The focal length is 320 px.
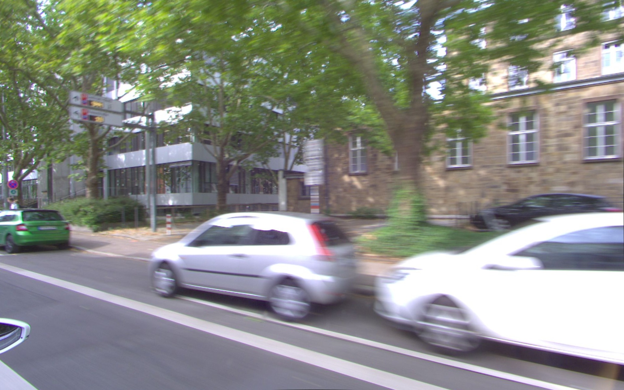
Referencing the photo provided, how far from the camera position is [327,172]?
26148mm

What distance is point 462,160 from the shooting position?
2112 cm

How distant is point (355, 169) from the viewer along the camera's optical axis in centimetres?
2546

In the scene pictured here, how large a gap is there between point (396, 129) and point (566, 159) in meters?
15.1

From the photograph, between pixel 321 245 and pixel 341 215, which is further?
pixel 341 215

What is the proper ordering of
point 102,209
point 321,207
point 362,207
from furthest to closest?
1. point 321,207
2. point 362,207
3. point 102,209

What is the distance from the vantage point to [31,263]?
8520 mm

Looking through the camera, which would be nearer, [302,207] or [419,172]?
[419,172]

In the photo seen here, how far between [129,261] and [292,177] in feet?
64.3

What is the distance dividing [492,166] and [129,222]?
21442 millimetres

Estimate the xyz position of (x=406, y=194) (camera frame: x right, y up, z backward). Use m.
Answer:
(2.48, 0.15, -8.40)

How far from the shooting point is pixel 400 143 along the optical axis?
872 cm

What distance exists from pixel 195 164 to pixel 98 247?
21.9 meters

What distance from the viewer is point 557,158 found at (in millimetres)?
18299

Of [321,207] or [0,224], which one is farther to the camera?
[321,207]

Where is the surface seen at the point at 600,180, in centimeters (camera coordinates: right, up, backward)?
(1564, 108, -1731)

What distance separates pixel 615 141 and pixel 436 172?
9.17 m

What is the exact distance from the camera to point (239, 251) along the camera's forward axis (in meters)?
4.72

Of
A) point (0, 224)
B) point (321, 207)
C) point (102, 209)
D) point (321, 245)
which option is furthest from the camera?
point (321, 207)

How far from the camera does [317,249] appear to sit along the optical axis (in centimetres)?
429

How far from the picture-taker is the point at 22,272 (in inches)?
290

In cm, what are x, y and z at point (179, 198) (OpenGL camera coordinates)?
(-1345, 22, -3238)

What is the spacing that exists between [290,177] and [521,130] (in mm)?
17240
